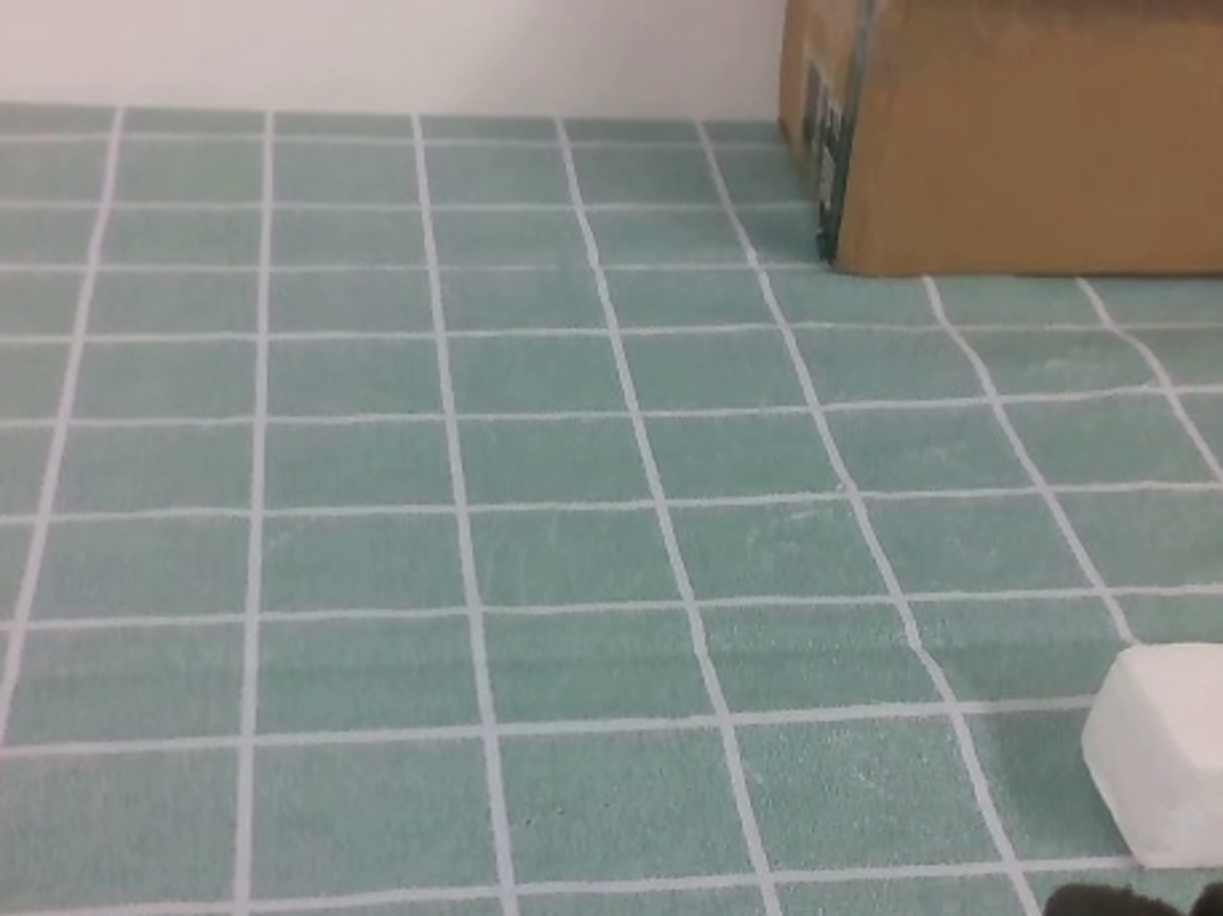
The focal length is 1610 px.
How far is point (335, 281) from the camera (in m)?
0.458
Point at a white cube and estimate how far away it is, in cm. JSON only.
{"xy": [1213, 759], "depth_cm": 28.9}
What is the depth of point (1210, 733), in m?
0.294
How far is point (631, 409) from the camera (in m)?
0.413
